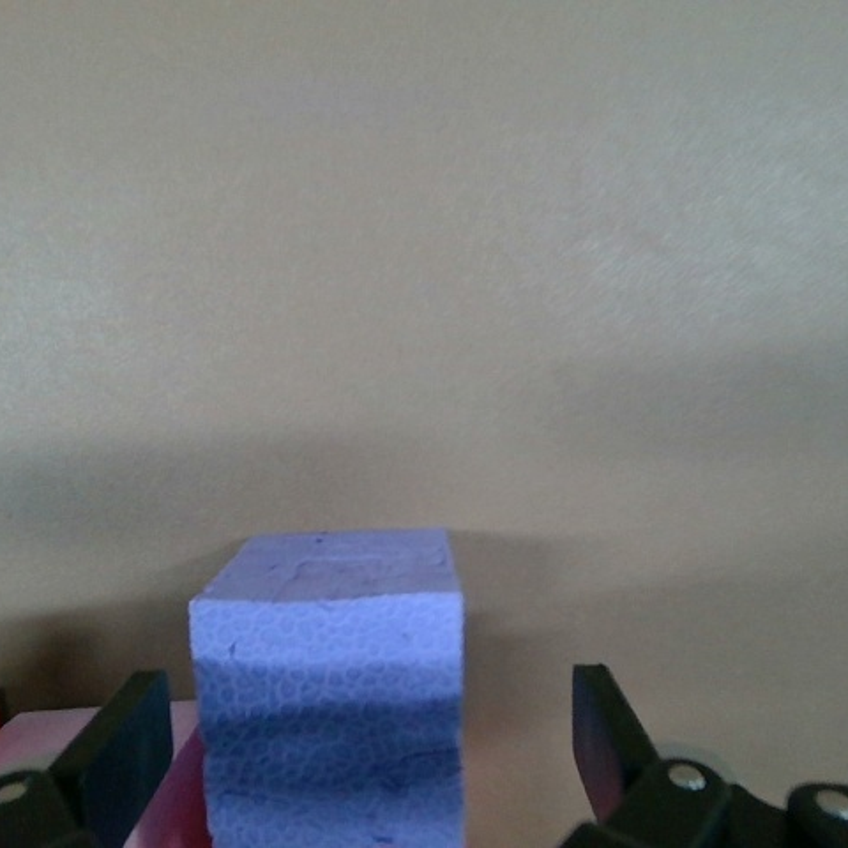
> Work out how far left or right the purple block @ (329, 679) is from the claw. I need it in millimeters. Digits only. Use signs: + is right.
-8
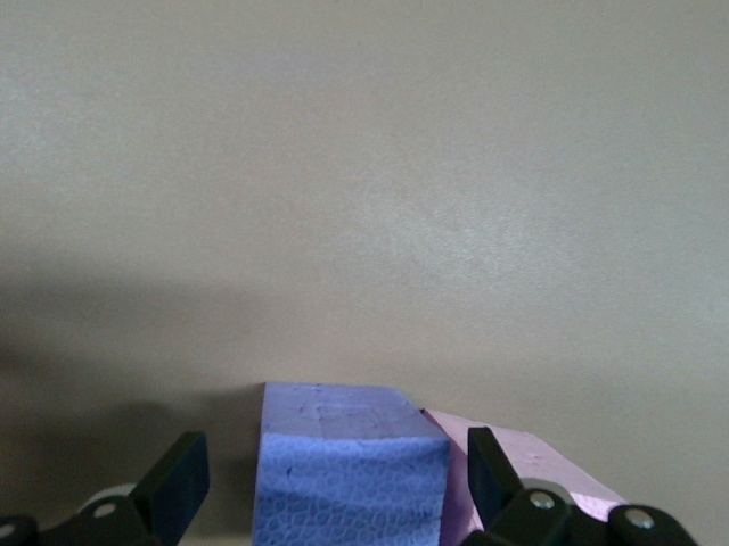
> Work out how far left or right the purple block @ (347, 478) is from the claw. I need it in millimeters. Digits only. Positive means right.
5
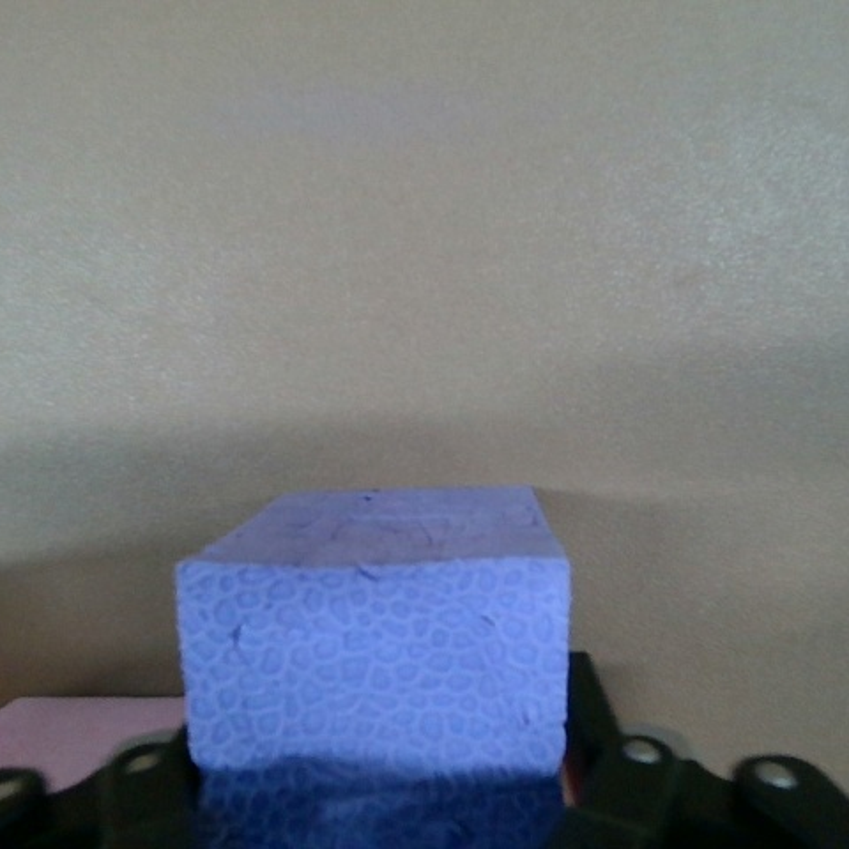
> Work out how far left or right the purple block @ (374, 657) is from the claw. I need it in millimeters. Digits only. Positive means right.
-2
